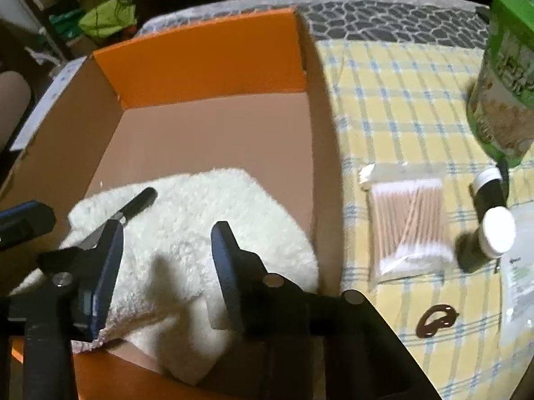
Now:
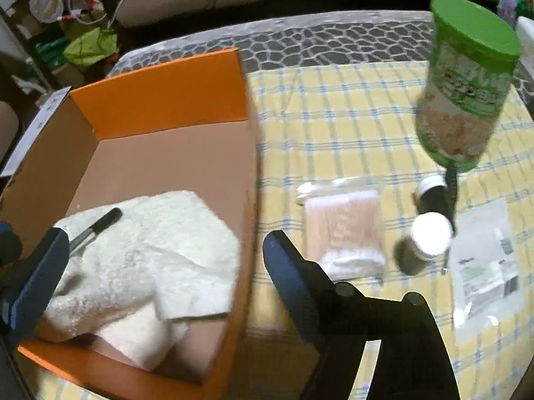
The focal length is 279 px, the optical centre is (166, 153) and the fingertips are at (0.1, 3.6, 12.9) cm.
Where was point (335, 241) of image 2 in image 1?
[406, 233]
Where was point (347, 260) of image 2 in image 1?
[418, 255]
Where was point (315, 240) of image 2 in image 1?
[386, 231]
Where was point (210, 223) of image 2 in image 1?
[267, 209]
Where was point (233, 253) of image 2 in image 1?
[300, 245]
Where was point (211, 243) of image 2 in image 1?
[269, 233]
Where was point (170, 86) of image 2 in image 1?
[213, 48]
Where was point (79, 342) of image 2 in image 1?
[106, 351]
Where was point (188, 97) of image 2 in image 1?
[232, 62]
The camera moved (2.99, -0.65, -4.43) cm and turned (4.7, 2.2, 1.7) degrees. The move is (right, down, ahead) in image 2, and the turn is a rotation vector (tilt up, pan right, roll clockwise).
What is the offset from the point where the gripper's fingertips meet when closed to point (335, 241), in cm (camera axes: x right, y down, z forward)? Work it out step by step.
In image 1: (406, 233)
Lens distortion: too large to triangulate
Depth by eye ~ 17.3 cm
Right of the camera ~ 12.7 cm
Down from the camera ~ 6.5 cm
Offset = (right, down, depth) - fingertips = (12.7, 6.5, 17.3) - (0.1, 3.6, 12.9) = (12.6, 2.9, 4.4) cm
Is that point where the fingertips would close? no
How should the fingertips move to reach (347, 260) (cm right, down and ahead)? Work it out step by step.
In image 1: (418, 255)
Lens distortion: too large to triangulate
Depth by eye ~ 15.7 cm
Right of the camera ~ 12.9 cm
Down from the camera ~ 7.6 cm
Offset = (right, down, depth) - fingertips = (12.9, 7.6, 15.7) - (0.1, 3.6, 12.9) = (12.8, 4.0, 2.8) cm
Is that point where the fingertips would close? no
